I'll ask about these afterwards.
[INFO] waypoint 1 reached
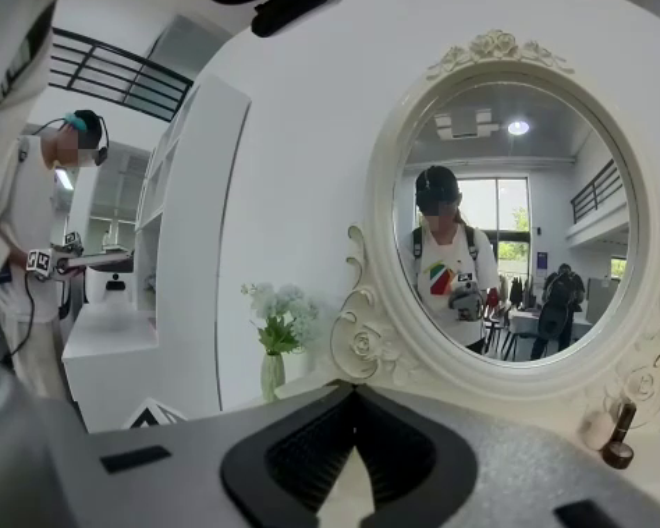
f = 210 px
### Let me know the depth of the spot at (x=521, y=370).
21.7 cm.

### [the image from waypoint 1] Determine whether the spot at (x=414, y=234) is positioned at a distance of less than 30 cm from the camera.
No.

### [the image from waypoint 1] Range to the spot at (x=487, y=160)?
32.1 cm.

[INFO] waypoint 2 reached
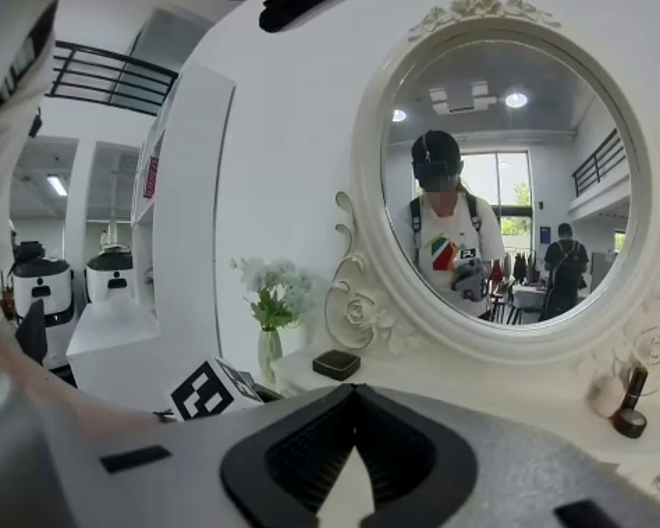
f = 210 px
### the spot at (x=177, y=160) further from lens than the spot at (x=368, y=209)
Yes.

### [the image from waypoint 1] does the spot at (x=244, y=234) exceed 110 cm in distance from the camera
No.

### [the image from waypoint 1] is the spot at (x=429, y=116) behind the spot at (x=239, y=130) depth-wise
No.

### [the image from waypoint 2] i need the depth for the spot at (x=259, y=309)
42.6 cm.

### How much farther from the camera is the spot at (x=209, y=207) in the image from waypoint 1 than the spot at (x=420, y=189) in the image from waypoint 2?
47.6 cm.

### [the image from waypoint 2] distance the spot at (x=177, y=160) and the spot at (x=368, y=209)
81.0 cm.

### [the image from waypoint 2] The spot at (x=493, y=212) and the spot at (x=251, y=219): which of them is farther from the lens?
The spot at (x=251, y=219).

